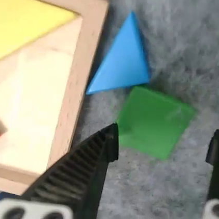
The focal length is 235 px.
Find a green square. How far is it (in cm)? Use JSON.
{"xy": [154, 121], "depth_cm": 12.4}
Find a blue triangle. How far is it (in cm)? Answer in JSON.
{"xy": [121, 66], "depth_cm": 11.4}
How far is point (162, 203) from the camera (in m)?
0.154
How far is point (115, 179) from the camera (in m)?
0.149
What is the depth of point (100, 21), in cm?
10.9
